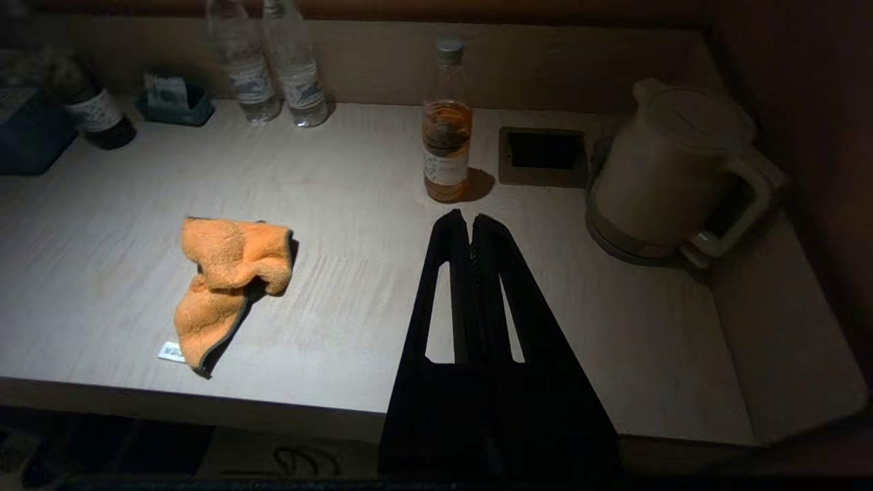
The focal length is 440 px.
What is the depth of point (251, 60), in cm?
68.6
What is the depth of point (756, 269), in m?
0.47
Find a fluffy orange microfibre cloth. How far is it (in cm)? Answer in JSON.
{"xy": [237, 251], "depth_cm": 55.6}
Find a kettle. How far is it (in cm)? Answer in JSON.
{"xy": [683, 154], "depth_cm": 44.4}
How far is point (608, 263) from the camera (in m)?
0.58
